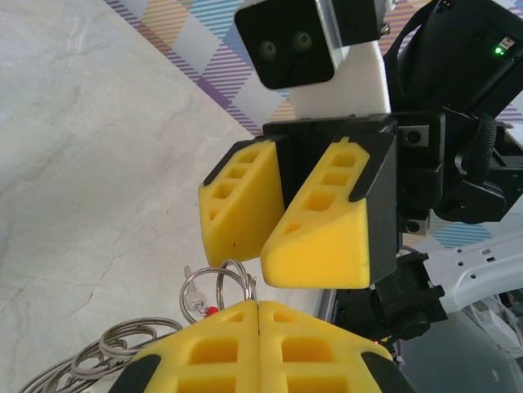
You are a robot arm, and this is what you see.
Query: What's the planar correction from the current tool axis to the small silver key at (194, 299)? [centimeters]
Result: 6.9 cm to the left; 18.5 cm down
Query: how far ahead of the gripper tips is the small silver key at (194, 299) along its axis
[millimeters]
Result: about 203 mm
